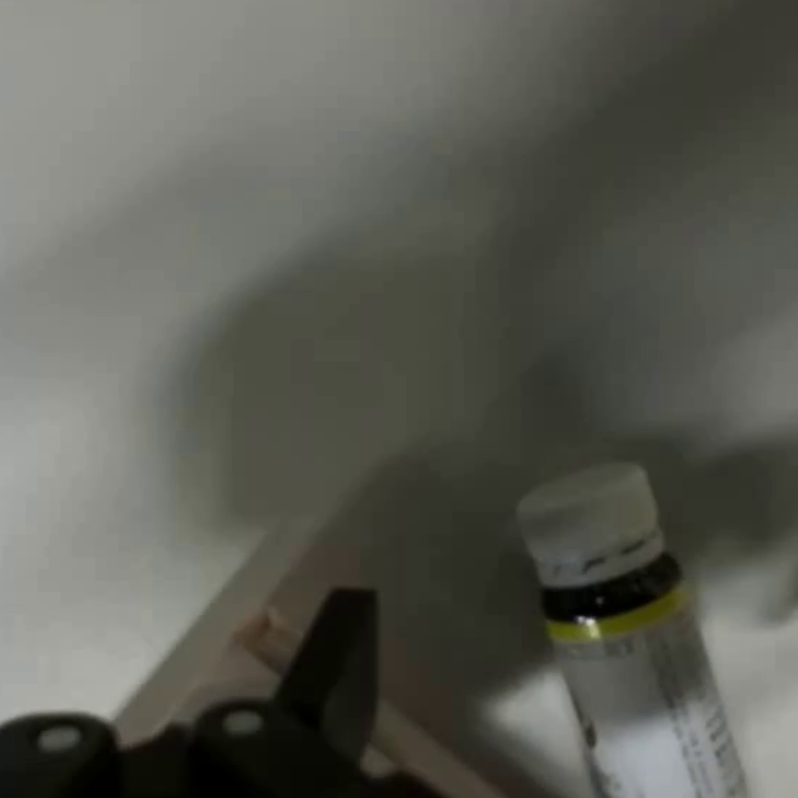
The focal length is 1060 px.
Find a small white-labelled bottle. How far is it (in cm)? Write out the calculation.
Location: (643, 699)
Endpoints: (568, 696), (706, 655)
Span in the image = √((706 − 568)² + (696 − 655)²) = 144 px
Real span ≈ 2.3 cm
Distance from the camera = focal length × real span ÷ span in the image = 1060 × 2.3 ÷ 144 = 16.9 cm
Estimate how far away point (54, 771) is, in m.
0.10
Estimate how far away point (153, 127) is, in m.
0.17
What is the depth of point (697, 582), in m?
0.19
